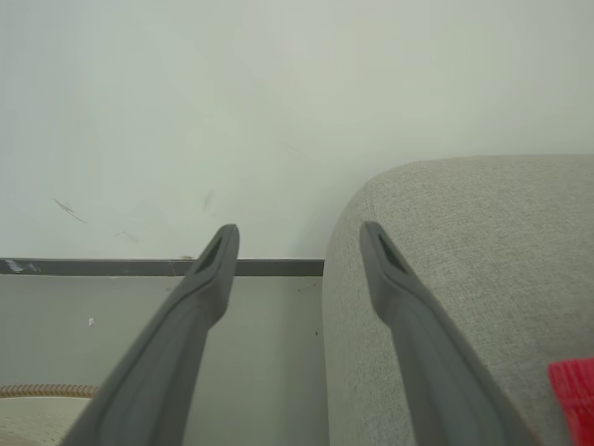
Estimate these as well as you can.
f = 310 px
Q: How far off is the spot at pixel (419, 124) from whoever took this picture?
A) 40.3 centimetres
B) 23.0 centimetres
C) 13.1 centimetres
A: A
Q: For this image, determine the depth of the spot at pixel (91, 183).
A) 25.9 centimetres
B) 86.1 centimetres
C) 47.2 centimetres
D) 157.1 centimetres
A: C
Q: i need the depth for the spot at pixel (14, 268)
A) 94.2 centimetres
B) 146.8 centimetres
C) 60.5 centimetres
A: C
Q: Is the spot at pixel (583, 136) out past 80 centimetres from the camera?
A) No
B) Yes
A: A
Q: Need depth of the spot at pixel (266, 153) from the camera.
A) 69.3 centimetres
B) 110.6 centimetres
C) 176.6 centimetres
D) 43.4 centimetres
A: D
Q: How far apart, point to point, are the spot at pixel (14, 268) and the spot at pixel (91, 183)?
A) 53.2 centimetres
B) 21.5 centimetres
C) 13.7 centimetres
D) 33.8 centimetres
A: D
